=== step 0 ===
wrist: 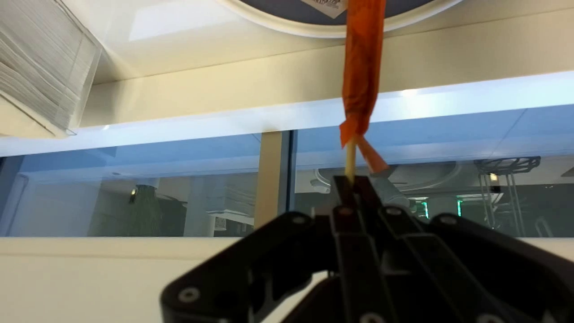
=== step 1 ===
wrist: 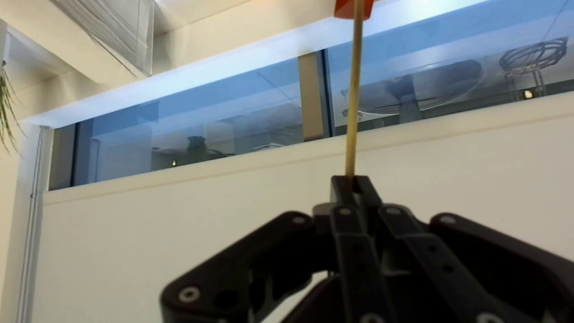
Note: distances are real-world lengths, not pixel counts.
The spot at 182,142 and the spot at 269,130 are 42.7 centimeters apart.
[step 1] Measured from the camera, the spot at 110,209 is 87.6 centimeters away.
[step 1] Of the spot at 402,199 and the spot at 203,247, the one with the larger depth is the spot at 203,247.
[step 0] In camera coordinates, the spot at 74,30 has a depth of 52.8 centimeters.
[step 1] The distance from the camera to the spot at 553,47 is 91.5 centimeters.
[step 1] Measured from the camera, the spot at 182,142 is 137.1 centimeters away.
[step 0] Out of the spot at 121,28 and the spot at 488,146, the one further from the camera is the spot at 488,146.
